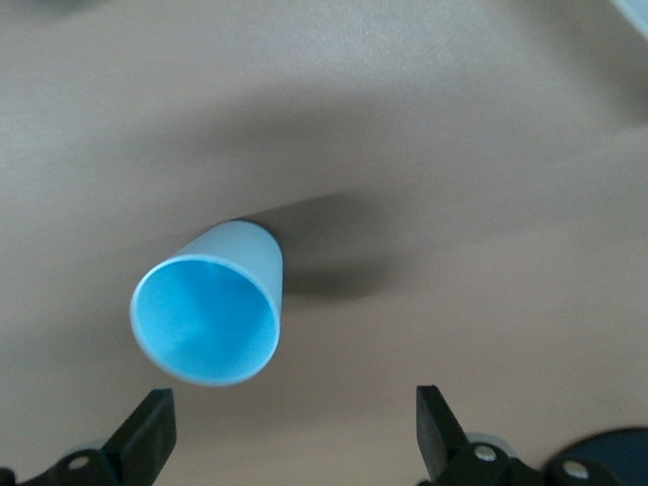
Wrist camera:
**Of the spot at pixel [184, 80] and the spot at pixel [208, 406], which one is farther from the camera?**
the spot at pixel [208, 406]

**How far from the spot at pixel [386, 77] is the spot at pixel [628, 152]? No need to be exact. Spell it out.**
fifteen centimetres

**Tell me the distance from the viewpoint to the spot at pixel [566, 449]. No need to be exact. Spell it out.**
thirty-four centimetres

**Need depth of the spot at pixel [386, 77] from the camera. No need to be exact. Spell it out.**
twenty-four centimetres

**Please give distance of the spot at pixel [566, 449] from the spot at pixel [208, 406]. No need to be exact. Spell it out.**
thirty centimetres

